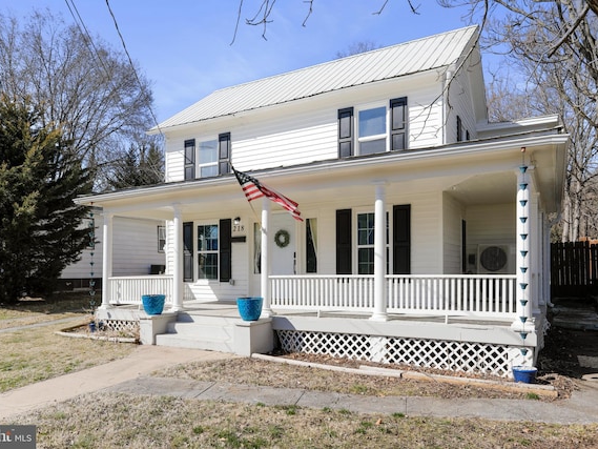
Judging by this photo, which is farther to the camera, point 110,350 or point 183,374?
point 110,350

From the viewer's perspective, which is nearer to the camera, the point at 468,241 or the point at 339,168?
the point at 339,168

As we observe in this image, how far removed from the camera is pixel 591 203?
29.9 metres

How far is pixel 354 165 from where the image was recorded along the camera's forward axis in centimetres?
782

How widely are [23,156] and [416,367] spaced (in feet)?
47.5

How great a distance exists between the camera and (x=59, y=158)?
16.8m

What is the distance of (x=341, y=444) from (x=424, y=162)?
4695 millimetres

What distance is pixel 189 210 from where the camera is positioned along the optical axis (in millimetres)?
12293

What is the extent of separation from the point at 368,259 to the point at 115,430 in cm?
665

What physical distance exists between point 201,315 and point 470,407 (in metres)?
5.83

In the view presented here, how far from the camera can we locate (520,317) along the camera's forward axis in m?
6.61

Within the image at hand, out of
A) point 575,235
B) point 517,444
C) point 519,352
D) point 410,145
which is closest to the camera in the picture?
point 517,444

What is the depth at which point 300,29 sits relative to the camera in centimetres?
498

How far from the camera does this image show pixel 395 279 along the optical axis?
8396mm

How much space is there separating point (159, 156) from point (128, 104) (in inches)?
165

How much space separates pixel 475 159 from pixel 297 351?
4.62 m

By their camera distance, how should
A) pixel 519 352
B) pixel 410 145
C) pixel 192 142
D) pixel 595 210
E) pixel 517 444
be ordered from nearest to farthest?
pixel 517 444, pixel 519 352, pixel 410 145, pixel 192 142, pixel 595 210

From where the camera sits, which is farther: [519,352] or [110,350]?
[110,350]

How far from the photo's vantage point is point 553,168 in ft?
25.2

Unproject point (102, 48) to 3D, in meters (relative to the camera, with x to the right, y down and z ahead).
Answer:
(-10.59, -9.46, 24.37)

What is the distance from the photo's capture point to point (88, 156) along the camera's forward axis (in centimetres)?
2555

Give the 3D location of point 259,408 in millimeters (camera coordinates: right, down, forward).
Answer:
(-463, 2134, 5247)

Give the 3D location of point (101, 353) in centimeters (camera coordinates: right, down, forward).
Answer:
(-371, 243, 849)
